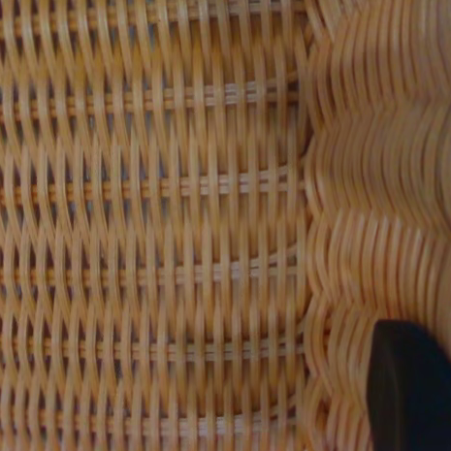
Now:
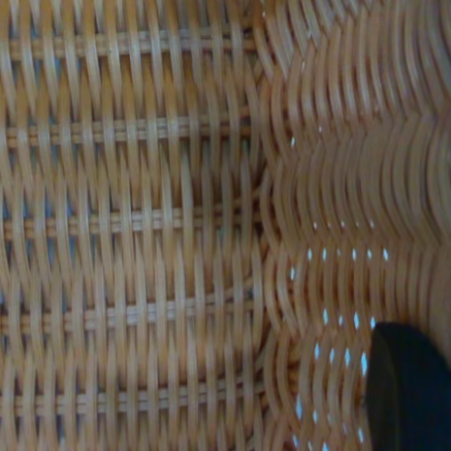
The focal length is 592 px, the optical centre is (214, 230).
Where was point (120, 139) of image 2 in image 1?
out of view
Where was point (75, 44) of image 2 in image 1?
out of view
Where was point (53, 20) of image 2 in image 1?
out of view
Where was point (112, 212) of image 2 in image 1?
out of view
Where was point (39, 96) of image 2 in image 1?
out of view
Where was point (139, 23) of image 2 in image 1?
out of view
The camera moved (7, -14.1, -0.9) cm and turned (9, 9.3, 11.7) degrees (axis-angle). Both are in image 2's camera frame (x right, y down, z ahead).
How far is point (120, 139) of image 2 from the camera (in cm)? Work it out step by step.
Same point in image 1: out of view, so can't triangulate
Depth ≈ 16.0 cm
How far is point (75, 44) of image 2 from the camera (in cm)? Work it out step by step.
Same point in image 1: out of view, so can't triangulate
Depth ≈ 16.0 cm
